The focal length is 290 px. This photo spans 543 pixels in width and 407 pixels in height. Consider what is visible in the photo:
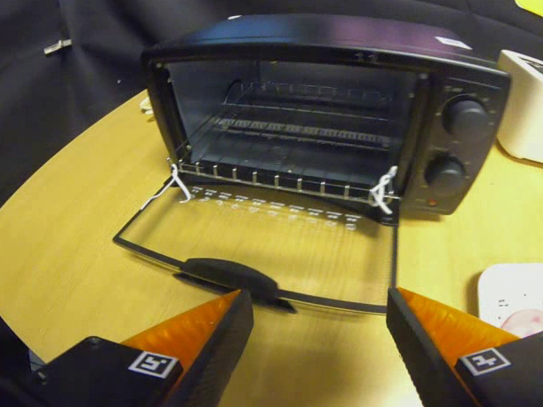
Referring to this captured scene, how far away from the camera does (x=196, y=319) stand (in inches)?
4.72

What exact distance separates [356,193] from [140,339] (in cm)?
23.1

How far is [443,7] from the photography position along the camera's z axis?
1.595 ft

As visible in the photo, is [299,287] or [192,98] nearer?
[299,287]

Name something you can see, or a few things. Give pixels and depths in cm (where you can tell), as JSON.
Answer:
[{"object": "white plate", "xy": [535, 289], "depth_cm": 19.3}, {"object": "cream box", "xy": [541, 107], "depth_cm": 26.9}, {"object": "oven", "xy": [325, 111]}, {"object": "table", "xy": [316, 378], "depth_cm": 18.5}]

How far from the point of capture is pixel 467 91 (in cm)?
16.8

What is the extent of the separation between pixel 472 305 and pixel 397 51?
259 millimetres

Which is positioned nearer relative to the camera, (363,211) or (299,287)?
(299,287)

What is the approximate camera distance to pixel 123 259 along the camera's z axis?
11.29 inches

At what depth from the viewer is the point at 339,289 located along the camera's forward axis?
24.4 centimetres

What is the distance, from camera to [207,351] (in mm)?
94

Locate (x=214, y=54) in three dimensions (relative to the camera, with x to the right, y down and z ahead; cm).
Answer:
(-5.4, -14.2, 21.5)

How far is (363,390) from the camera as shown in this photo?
0.561 ft

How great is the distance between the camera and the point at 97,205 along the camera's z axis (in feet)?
1.156

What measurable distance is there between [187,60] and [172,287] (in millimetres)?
239

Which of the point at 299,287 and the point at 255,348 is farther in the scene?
the point at 299,287

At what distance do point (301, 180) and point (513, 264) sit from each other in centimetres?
24.9

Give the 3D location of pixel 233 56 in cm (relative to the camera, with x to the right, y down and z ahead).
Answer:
(-3.7, -13.6, 21.1)
